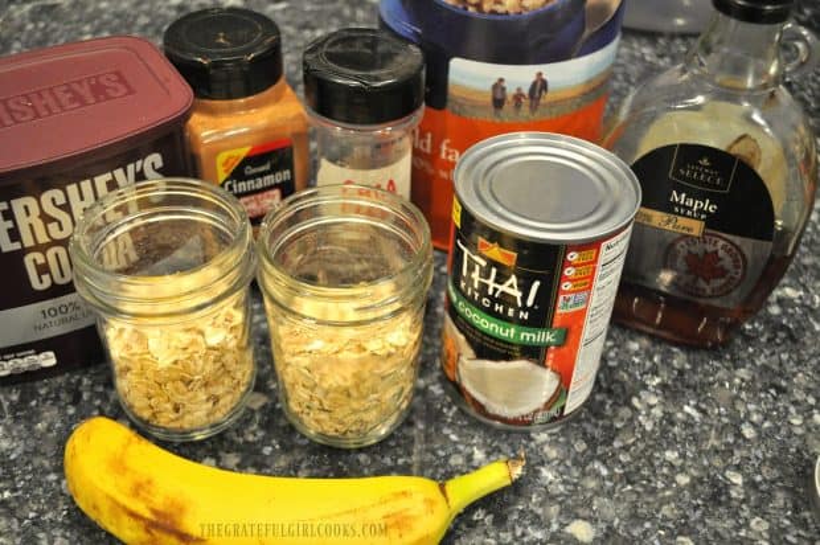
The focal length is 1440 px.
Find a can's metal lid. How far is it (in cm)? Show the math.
Pixel: (546, 187)
Edges: (454, 173), (639, 200)
Size in pixels = √((639 − 454)² + (200 − 173)²) = 187 px
Real size ≈ 7.7 cm
Distance = focal length × real size ÷ size in pixels = 1440 × 7.7 ÷ 187 = 59.3 cm
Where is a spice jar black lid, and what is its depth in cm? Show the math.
Pixel: (225, 52)
Edges: (163, 41), (281, 60)
Size in pixels = √((281 − 163)² + (60 − 41)²) = 120 px
Real size ≈ 5.2 cm
Distance = focal length × real size ÷ size in pixels = 1440 × 5.2 ÷ 120 = 62.4 cm
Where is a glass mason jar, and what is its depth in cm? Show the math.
Pixel: (172, 300)
Edges: (148, 181), (196, 438)
Size in pixels = √((196 − 148)² + (438 − 181)²) = 261 px
Real size ≈ 11.0 cm
Distance = focal length × real size ÷ size in pixels = 1440 × 11.0 ÷ 261 = 60.7 cm
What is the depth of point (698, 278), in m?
0.66
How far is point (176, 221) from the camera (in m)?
0.63
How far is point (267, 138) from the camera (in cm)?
64.8
